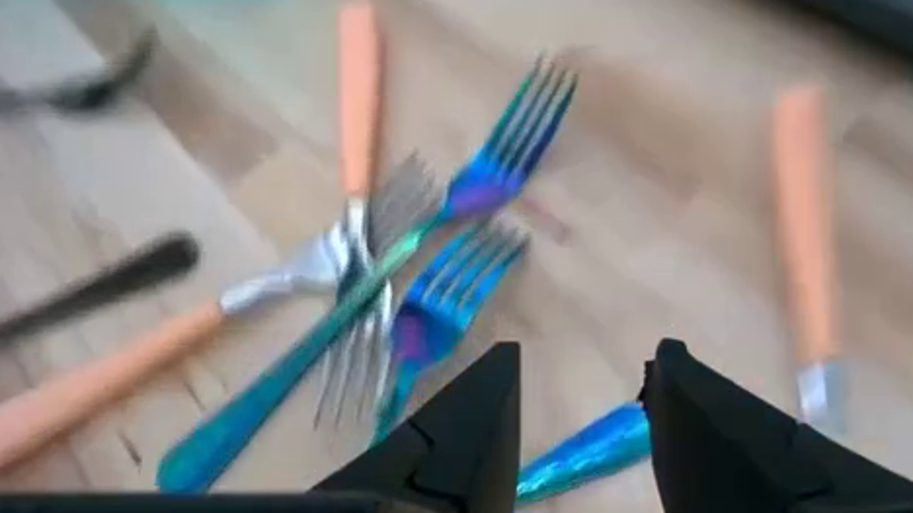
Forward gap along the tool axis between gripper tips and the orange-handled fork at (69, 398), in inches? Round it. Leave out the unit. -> 4
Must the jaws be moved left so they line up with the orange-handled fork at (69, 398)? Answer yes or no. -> yes
